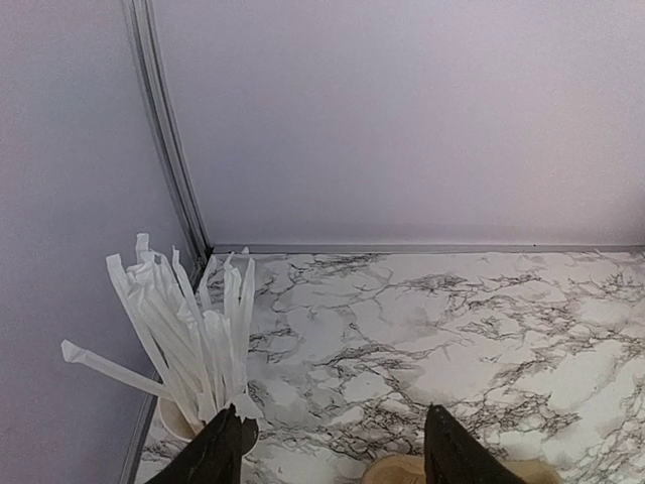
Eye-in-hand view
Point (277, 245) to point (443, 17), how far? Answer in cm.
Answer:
45 cm
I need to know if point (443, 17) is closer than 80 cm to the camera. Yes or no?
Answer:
yes
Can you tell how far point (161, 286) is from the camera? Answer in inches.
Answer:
Roughly 9 in from the viewpoint.
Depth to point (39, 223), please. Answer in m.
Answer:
0.25 m or so.
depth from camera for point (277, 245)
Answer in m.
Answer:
About 0.60 m.
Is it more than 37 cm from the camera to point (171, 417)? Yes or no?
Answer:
no
